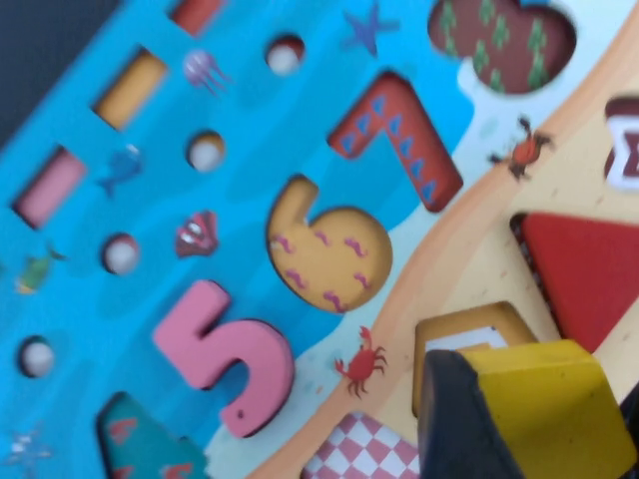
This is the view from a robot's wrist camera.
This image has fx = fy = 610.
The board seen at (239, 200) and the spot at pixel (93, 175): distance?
47 mm

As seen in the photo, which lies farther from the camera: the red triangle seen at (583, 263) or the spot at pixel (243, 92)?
the spot at pixel (243, 92)

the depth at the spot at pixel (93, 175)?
181 mm

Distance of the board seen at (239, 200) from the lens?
169 mm

